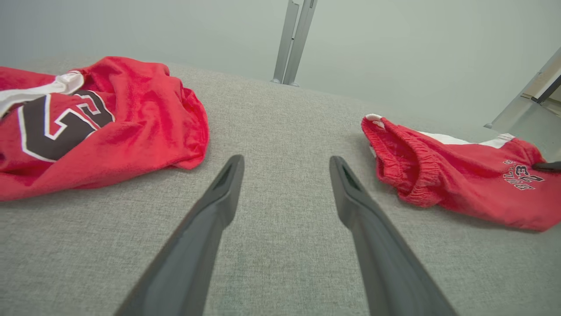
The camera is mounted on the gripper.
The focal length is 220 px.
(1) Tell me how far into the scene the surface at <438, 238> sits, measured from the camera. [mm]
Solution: About 207 millimeters
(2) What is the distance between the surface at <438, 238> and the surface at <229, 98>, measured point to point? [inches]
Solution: About 11.9 inches
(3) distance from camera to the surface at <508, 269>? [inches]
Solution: About 7.9 inches
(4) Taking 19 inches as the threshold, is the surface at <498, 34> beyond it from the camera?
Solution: Yes
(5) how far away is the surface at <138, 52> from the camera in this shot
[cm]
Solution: About 64.5 centimeters
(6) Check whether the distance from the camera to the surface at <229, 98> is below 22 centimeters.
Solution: No
